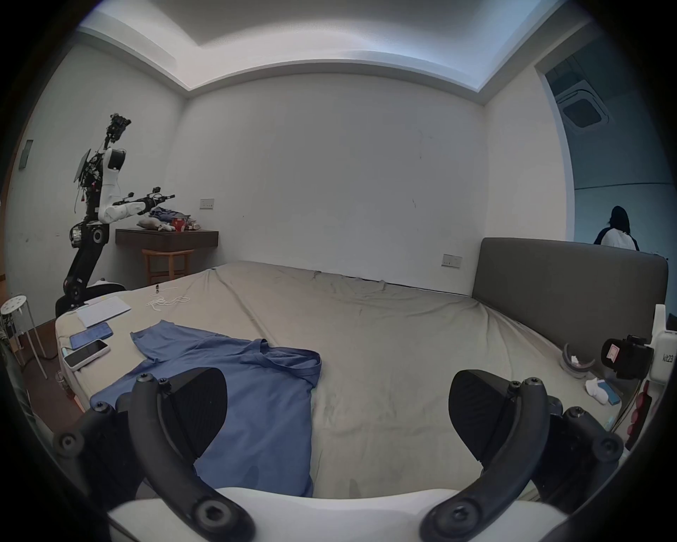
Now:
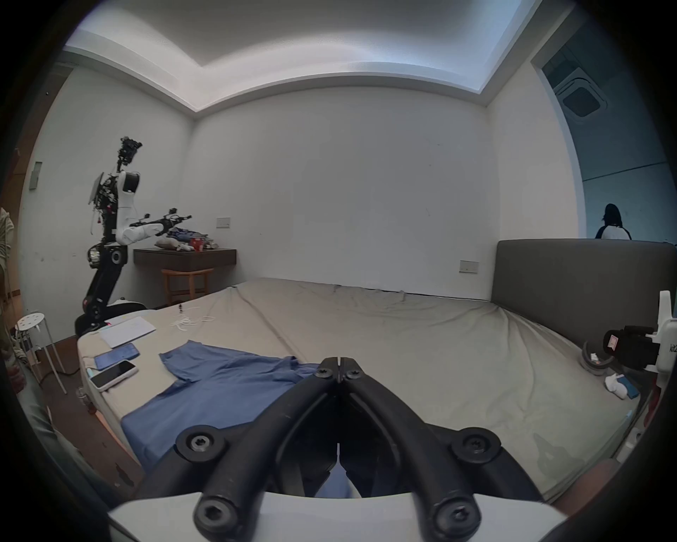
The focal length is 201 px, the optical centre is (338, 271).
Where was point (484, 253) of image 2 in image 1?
[468, 248]
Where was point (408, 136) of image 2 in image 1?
[400, 126]
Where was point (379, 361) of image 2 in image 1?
[352, 348]
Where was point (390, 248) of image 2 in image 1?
[373, 237]
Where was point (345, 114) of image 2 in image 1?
[338, 101]
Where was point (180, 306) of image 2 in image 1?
[157, 286]
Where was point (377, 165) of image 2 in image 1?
[366, 153]
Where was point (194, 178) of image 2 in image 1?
[180, 158]
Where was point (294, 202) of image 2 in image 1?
[279, 185]
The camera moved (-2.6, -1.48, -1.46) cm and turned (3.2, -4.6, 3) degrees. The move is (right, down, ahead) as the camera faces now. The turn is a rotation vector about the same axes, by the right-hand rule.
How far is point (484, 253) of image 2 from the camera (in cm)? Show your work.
Same point in image 1: (468, 248)
Lens distortion: too large to triangulate
Depth by eye ~ 134.3 cm
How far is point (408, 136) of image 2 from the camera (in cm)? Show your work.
Same point in image 1: (400, 126)
Lens distortion: too large to triangulate
Depth by eye ~ 133.6 cm
